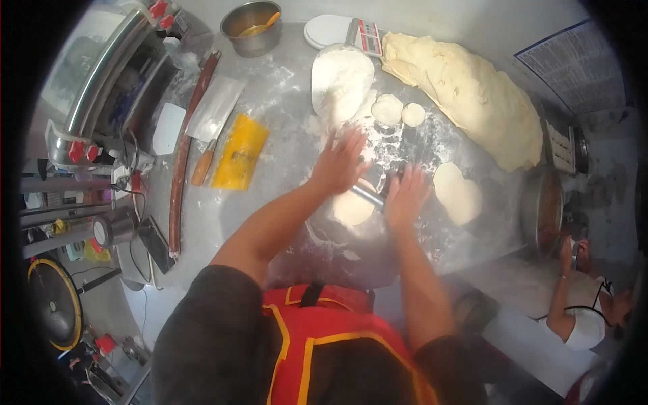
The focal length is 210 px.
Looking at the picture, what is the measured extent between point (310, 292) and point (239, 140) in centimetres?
37.4

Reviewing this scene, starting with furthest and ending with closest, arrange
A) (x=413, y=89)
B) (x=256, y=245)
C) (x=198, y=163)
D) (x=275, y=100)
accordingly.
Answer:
(x=413, y=89) → (x=275, y=100) → (x=198, y=163) → (x=256, y=245)

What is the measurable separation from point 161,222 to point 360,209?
536 mm

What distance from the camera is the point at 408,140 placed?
50.7cm

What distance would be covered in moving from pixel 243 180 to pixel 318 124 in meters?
0.216

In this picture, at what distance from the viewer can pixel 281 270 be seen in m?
0.474

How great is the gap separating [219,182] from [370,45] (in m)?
0.543

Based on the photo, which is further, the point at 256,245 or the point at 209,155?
the point at 209,155

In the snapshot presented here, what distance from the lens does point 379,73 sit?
48.4cm

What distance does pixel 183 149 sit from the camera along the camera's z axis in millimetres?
386

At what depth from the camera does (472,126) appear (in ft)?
1.611

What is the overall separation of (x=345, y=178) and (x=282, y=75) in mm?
313

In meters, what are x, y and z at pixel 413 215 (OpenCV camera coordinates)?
(0.176, 0.022, 0.457)

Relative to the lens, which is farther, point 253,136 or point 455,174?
point 455,174

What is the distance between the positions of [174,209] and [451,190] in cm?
74.0

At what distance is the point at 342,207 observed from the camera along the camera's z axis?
478mm

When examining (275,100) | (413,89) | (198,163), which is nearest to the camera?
(198,163)

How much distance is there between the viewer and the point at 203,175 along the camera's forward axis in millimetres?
403

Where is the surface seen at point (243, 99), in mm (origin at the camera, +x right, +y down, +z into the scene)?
(-233, -262, 428)

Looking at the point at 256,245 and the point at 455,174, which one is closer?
the point at 256,245

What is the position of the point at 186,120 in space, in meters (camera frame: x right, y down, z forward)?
(-0.373, -0.209, 0.381)

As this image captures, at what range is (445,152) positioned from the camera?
0.529m

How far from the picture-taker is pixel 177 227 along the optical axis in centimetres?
40.1
